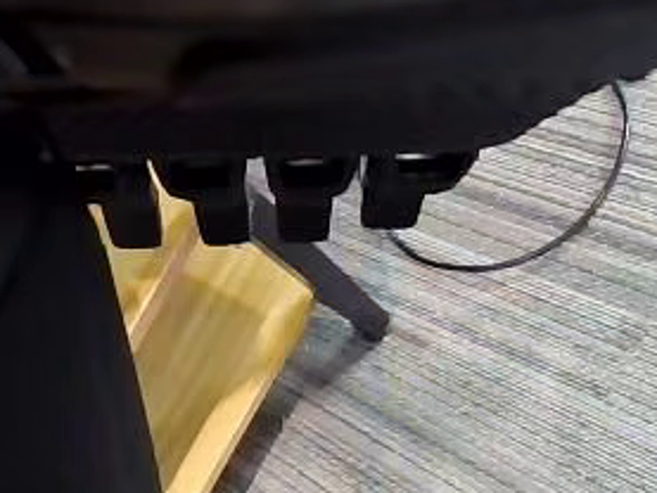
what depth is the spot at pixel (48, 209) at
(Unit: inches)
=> It's about 2.3 inches away.
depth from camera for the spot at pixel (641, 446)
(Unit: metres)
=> Approximately 0.551 metres.
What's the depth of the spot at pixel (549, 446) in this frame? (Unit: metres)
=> Approximately 0.573 metres.
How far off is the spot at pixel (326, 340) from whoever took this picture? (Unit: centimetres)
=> 67.7 centimetres, roughly.
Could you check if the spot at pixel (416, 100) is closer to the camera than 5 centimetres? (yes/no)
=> No.
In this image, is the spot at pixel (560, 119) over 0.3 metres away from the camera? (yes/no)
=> Yes.
